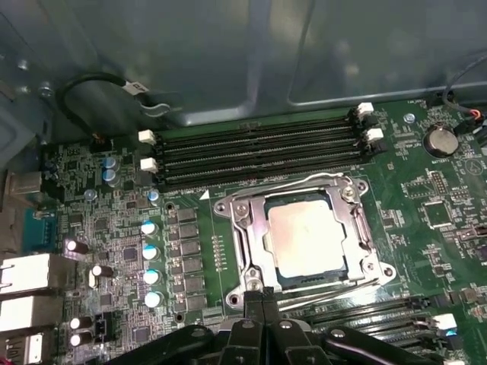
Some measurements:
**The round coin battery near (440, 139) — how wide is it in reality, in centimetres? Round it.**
2 centimetres.

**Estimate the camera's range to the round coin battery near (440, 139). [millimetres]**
209 millimetres.

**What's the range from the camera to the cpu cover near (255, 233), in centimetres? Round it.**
18 centimetres.

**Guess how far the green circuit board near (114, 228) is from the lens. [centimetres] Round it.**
19 centimetres.

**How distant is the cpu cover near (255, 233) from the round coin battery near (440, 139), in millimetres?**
146 millimetres.

